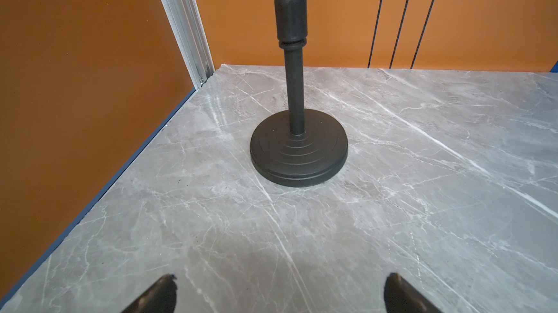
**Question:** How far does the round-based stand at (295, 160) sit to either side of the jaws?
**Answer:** Right: 0.015 meters

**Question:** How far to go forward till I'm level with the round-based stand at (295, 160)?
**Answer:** Roughly 0.137 meters

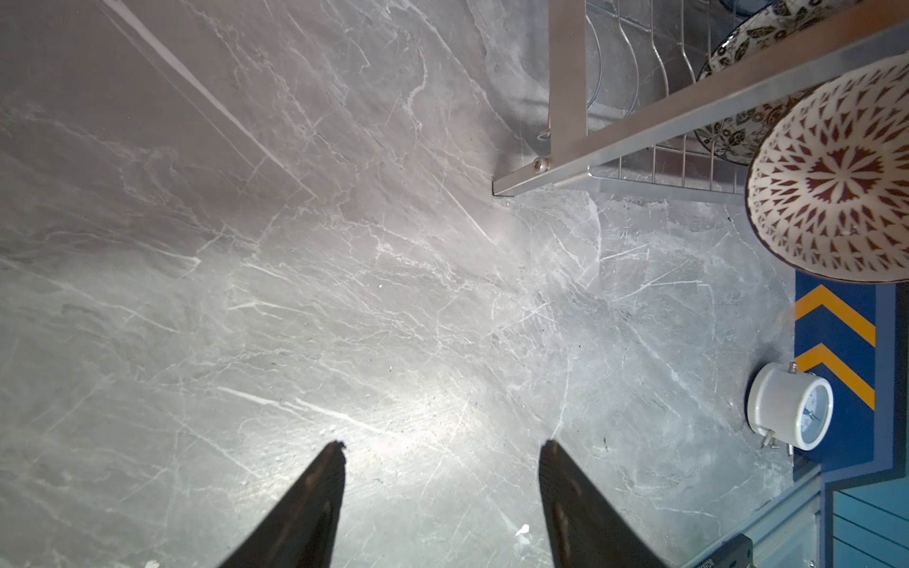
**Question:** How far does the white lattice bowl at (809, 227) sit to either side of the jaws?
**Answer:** Right: 0.248 meters

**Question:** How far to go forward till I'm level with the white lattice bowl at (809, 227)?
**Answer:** Roughly 0.145 meters

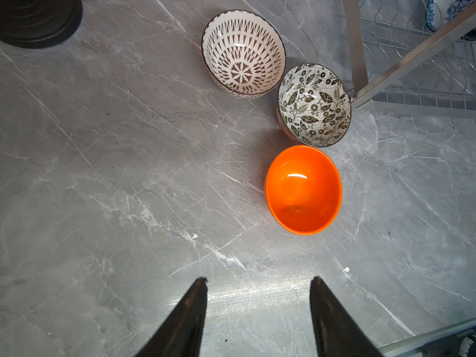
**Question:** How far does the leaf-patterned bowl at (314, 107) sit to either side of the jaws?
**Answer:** Right: 0.091 meters

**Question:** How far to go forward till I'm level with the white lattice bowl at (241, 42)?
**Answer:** Roughly 0.292 meters

